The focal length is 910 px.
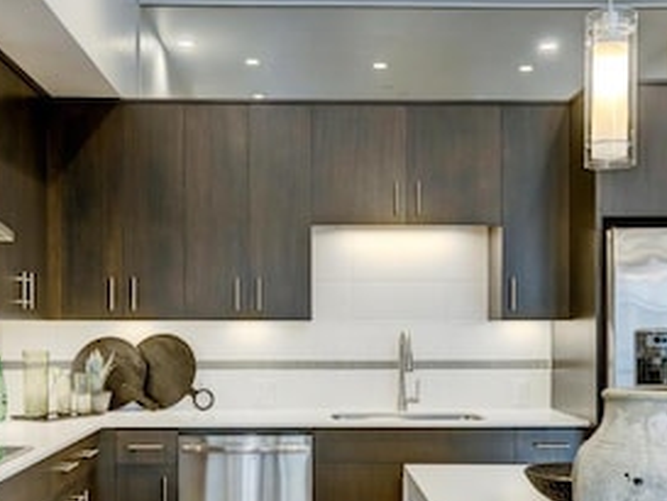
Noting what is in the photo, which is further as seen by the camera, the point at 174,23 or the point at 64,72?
the point at 174,23

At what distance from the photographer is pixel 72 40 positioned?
3.59m

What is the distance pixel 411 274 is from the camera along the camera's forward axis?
4.81 m

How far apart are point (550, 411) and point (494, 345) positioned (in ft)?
1.52

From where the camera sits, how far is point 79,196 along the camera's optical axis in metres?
4.52

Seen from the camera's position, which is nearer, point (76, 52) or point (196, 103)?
point (76, 52)

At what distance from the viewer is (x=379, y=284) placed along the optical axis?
482 cm

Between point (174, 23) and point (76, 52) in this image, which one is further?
point (174, 23)

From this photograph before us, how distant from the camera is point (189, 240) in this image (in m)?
4.52

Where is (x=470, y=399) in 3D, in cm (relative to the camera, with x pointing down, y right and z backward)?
(80, 73, -477)

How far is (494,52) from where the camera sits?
4.76 metres

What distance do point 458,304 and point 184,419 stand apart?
1.55 m

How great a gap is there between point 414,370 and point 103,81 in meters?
2.08

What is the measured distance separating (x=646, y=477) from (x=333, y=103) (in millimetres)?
3481

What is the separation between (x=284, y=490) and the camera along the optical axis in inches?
163

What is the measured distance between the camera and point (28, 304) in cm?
411

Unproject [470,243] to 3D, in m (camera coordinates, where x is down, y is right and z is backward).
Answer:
(-0.03, 0.72, -4.82)

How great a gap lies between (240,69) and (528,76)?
57.5 inches

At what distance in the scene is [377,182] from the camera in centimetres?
454

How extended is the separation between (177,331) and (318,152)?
1.19 metres

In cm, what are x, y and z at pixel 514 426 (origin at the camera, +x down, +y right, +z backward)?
(82, 84, -415)
